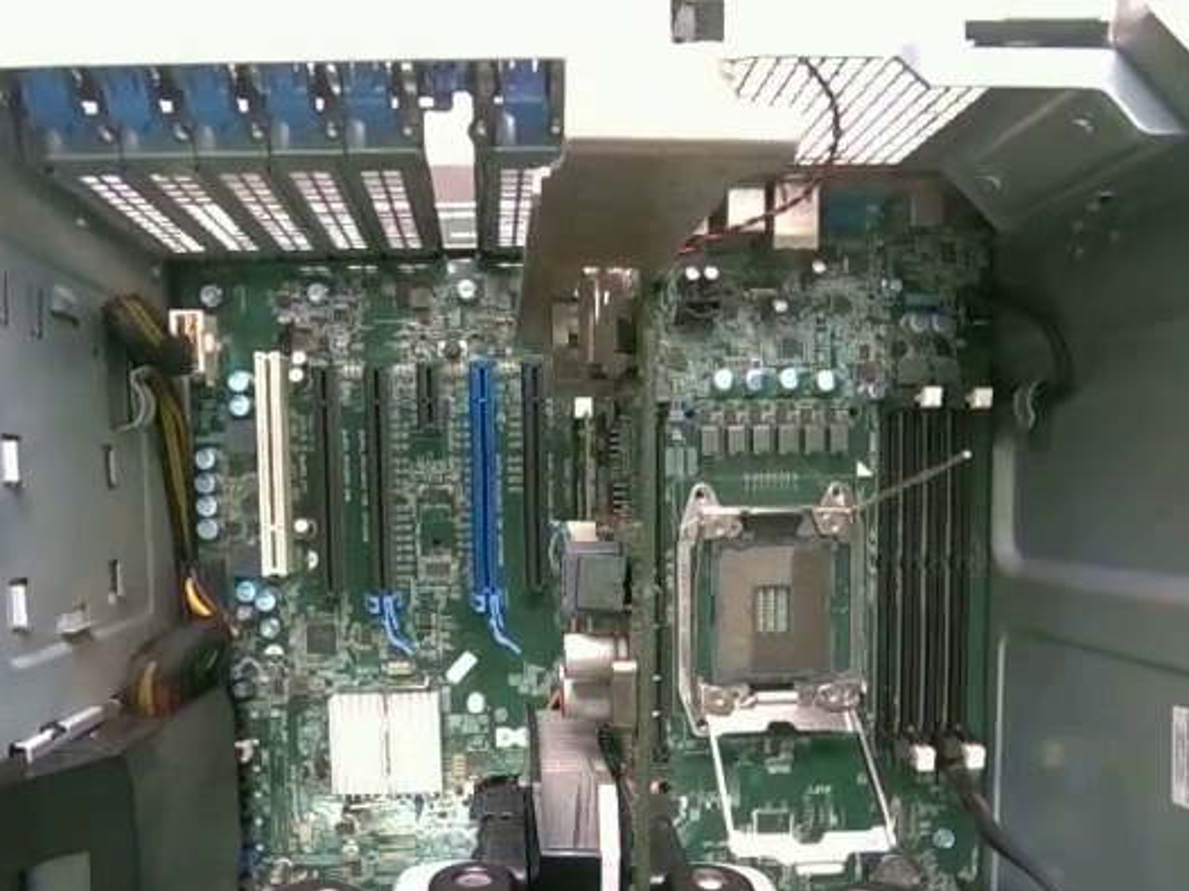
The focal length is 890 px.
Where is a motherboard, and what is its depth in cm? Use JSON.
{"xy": [445, 535], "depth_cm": 35.5}
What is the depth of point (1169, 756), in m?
0.27
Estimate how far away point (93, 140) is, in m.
0.24
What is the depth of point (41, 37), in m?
0.20
